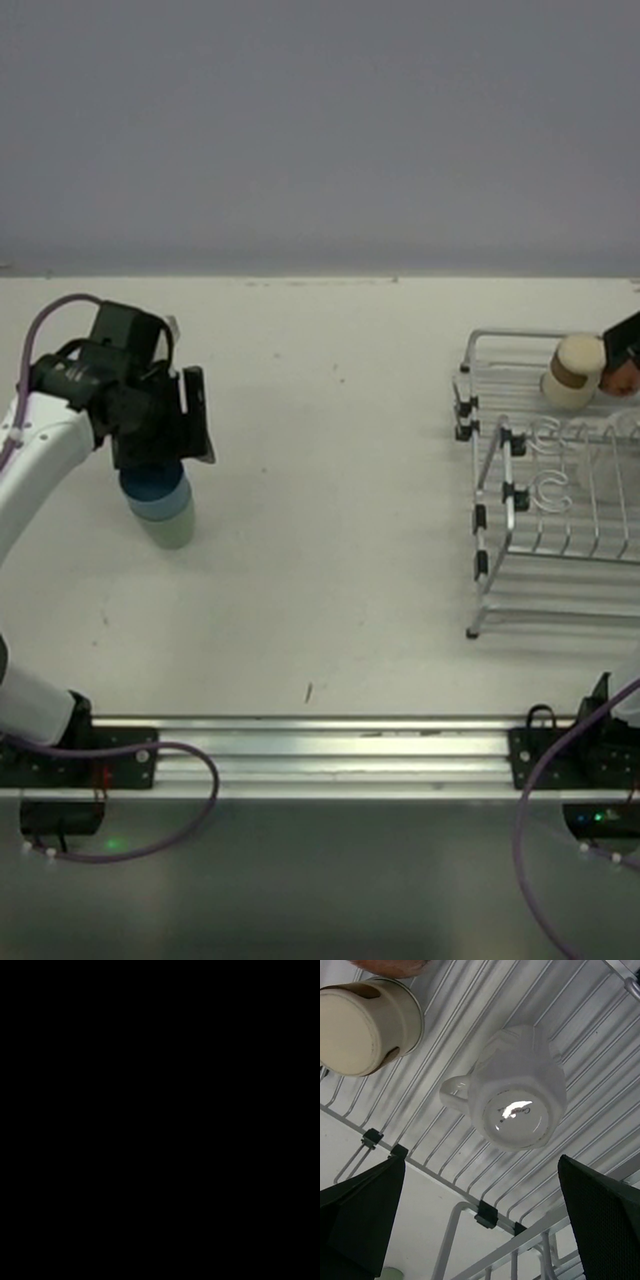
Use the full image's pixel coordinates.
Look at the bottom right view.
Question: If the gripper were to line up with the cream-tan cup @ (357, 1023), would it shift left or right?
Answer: left

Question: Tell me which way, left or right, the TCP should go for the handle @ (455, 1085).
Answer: left

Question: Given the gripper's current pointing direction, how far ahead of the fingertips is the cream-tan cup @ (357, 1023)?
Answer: 9.4 centimeters

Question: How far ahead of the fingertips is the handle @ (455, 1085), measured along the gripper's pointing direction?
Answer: 11.8 centimeters

